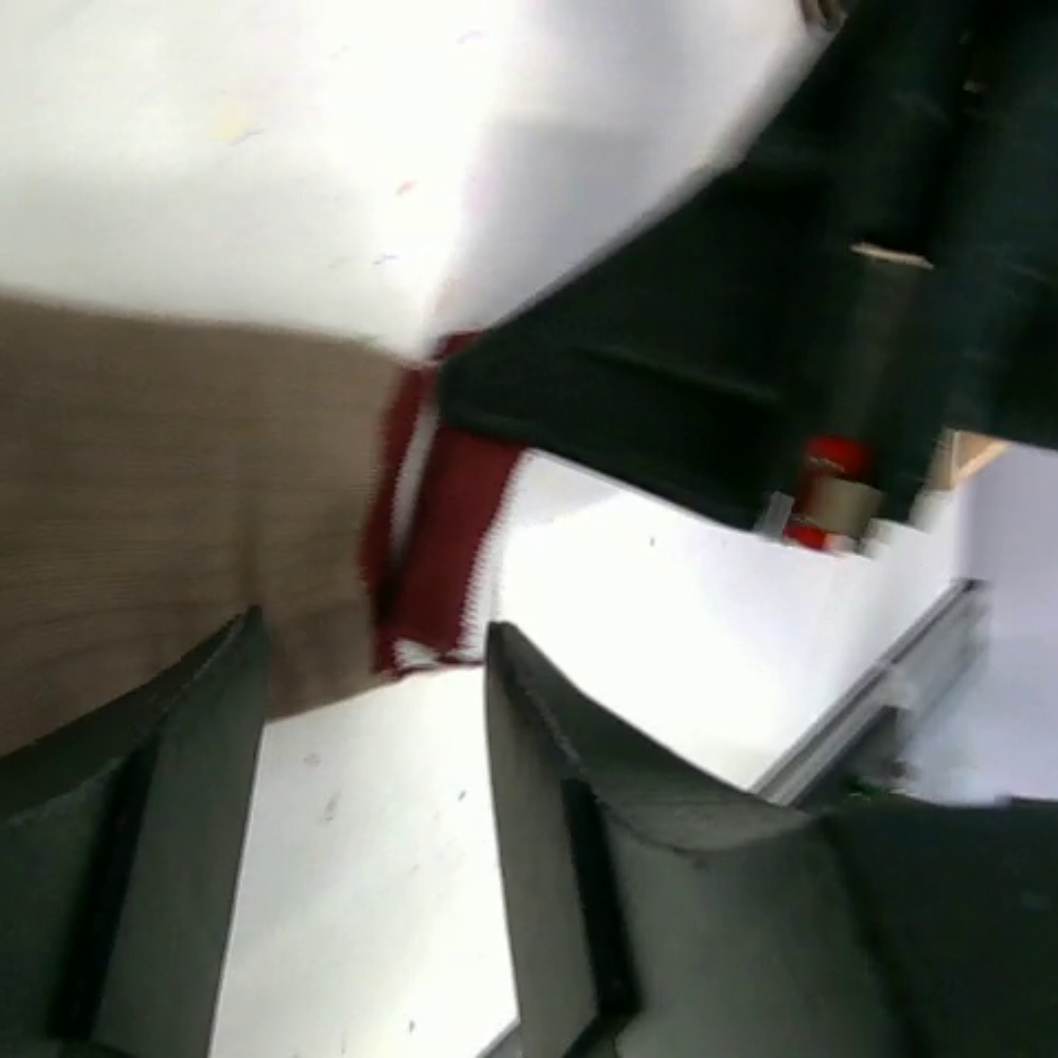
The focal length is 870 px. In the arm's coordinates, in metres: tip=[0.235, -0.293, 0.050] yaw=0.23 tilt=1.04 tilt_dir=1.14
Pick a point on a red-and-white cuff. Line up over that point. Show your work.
Red-and-white cuff: at (435, 534)
Where the gripper would land: (235, 601)
Gap right in the image ≈ 0.047 m
Gap up in the image ≈ 0.011 m
Image right, in the arm's axes = (cos(yaw), sin(yaw)) = (cos(0.23), sin(0.23)) = (0.974, 0.228)
Image up, in the arm's axes = (-sin(yaw), cos(yaw)) = (-0.228, 0.974)
Move = gap right · image right + gap up · image up = 0.047 · (0.974, 0.228) + 0.011 · (-0.228, 0.974) = (0.043, 0.021) m
Target = tip + move = (0.235, -0.293) + (0.043, 0.021) = (0.278, -0.272) m
Length of the move = √(0.043² + 0.021²) = 0.048 m
Lined up before the move (within 0.02 m)? 0.048 ≥ 0.02, so no
